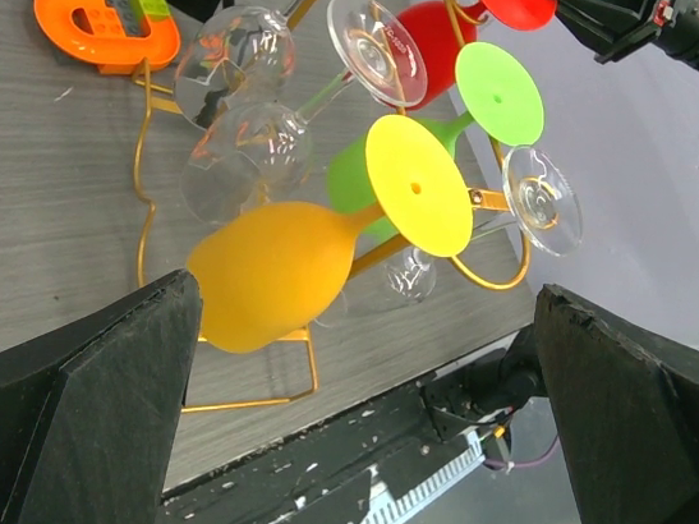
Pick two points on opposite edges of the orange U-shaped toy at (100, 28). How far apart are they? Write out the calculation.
Actual size: about 14.0 cm
Opposite edges: (36, 19), (179, 39)
Size in pixels = sqrt((179 - 36)^2 + (39 - 19)^2) = 144 px
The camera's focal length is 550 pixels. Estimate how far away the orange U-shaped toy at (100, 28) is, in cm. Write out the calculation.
Depth = focal length * actual size / size in pixels = 550 * 14.0 / 144 = 53.5 cm
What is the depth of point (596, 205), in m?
0.917
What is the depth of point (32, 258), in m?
0.448
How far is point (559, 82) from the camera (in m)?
0.938
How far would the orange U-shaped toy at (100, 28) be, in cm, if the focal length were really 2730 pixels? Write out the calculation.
Depth = focal length * actual size / size in pixels = 2730 * 14.0 / 144 = 265.4 cm
